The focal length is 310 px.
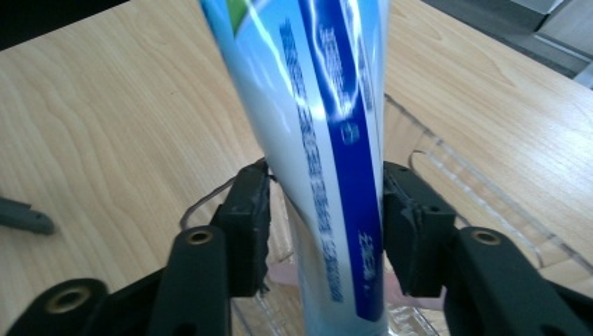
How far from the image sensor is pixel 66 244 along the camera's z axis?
0.690 ft

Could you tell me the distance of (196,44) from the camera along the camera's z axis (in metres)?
0.320

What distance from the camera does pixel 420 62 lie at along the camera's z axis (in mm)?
295

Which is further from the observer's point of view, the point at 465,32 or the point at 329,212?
the point at 465,32

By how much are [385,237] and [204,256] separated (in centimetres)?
5.0

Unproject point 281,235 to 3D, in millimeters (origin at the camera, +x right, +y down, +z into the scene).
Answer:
(-10, 46, 206)

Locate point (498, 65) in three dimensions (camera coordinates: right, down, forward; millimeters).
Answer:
(195, -99, 290)

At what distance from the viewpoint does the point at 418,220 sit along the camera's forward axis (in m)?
0.072

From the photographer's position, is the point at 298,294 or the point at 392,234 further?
the point at 298,294

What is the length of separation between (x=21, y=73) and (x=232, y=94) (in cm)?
22.3

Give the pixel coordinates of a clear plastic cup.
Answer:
(453,168)

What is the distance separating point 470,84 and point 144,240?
0.990ft

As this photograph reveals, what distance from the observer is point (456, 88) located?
0.904ft

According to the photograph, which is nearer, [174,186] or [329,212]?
[329,212]

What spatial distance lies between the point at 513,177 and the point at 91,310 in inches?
10.48

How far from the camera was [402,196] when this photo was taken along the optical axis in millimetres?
79

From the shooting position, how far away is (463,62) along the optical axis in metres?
0.293

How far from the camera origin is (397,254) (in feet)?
0.262
